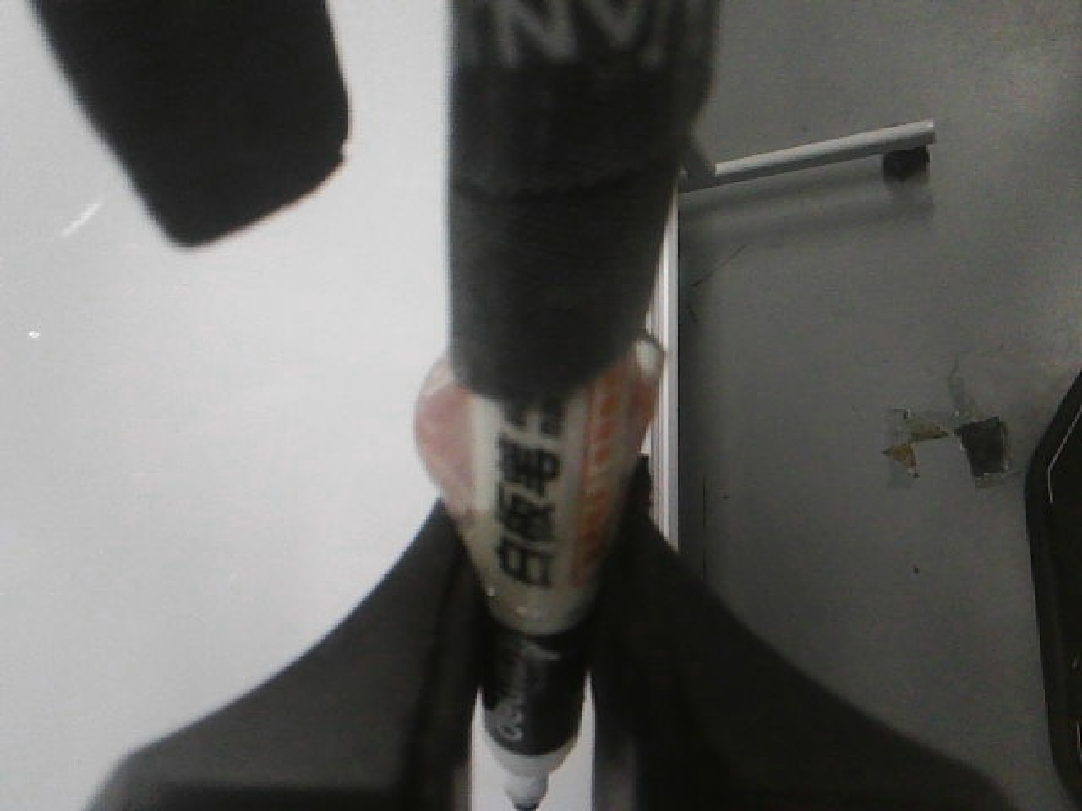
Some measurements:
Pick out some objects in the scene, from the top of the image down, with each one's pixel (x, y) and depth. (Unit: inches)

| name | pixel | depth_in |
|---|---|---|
| black plastic object | [220, 115] | 2.7 |
| black plastic object | [570, 120] | 2.4 |
| black plastic object | [900, 166] | 46.2 |
| metal stand leg | [700, 174] | 47.5 |
| black plastic object | [695, 712] | 2.7 |
| black plastic object | [377, 715] | 2.6 |

